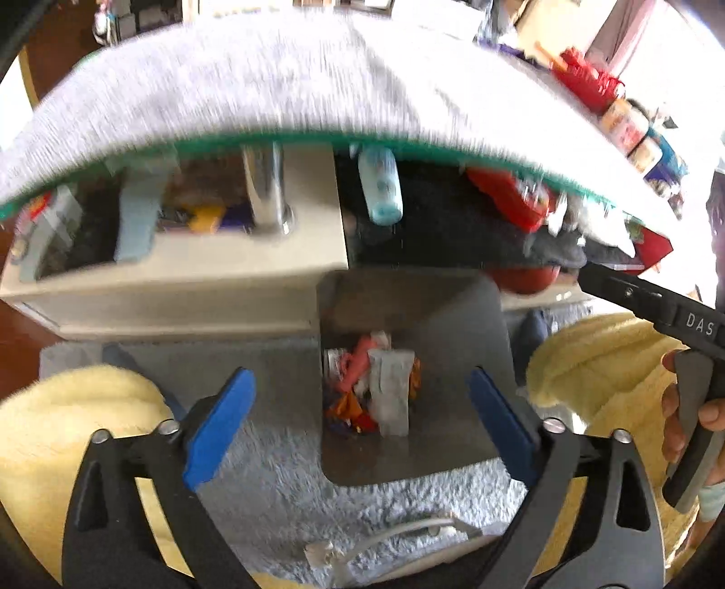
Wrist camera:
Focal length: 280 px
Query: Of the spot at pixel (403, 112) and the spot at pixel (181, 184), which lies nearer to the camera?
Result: spot at pixel (403, 112)
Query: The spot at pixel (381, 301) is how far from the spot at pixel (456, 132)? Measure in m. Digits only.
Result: 0.161
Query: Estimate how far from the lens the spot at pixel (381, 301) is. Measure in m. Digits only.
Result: 0.253
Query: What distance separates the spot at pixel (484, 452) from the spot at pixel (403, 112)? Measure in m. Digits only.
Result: 0.272
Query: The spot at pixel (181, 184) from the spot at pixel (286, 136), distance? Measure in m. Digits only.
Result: 0.235
